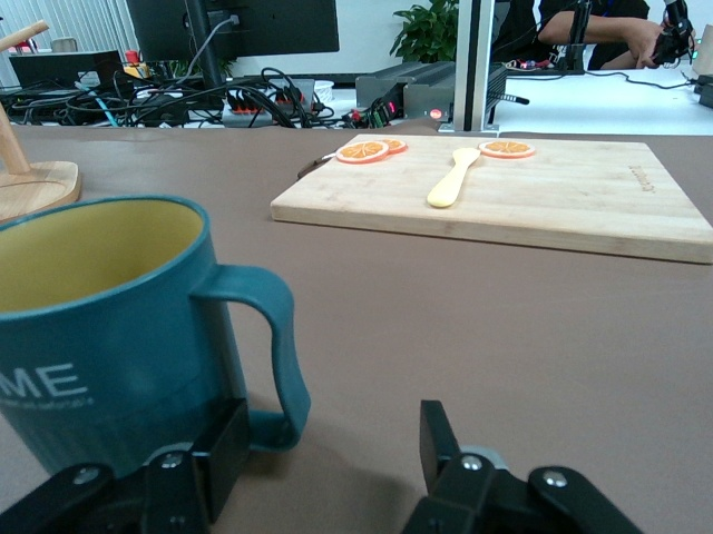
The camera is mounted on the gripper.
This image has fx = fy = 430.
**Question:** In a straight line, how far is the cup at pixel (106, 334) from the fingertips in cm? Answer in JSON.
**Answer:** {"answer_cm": 8.9}

